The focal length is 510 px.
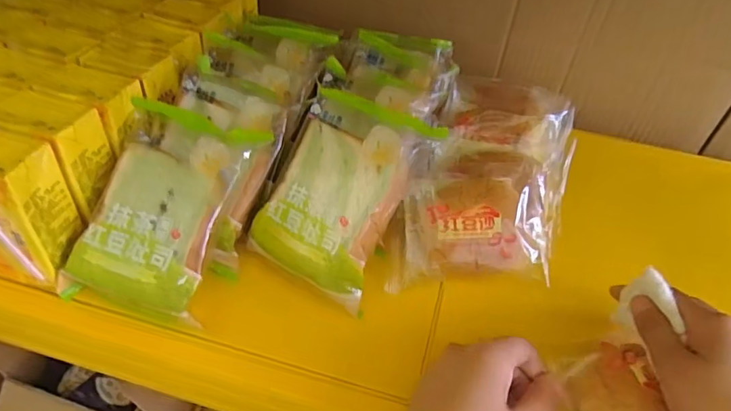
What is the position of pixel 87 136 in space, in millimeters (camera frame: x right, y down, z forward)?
(-196, -48, 357)

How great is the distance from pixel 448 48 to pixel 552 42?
131 mm

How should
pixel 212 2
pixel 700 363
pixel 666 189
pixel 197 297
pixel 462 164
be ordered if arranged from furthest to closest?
pixel 666 189 > pixel 212 2 > pixel 462 164 > pixel 197 297 > pixel 700 363

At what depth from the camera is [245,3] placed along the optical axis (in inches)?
21.77

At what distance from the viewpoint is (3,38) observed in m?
0.424

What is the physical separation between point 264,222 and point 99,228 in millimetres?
114

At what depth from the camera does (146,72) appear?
1.320ft

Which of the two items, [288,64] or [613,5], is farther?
[613,5]

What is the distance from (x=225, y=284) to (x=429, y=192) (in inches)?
6.68

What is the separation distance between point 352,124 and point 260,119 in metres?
0.072

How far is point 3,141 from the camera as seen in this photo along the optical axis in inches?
13.05

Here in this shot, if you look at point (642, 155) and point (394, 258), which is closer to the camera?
point (394, 258)

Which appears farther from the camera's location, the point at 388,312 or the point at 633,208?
the point at 633,208

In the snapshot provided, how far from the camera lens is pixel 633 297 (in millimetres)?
337

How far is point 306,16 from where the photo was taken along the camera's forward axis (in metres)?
0.702

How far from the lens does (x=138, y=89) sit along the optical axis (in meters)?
0.395

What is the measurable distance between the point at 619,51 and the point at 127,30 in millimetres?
490

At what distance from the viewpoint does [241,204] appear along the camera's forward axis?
0.390 metres

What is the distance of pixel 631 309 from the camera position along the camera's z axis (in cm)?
33.3

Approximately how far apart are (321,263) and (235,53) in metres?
0.213

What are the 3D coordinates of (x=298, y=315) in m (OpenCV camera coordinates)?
(-0.053, 0.087, 0.400)

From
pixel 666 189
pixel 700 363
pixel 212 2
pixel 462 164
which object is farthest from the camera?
pixel 666 189

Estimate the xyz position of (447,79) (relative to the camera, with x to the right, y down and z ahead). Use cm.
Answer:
(7.4, -11.5, 47.9)
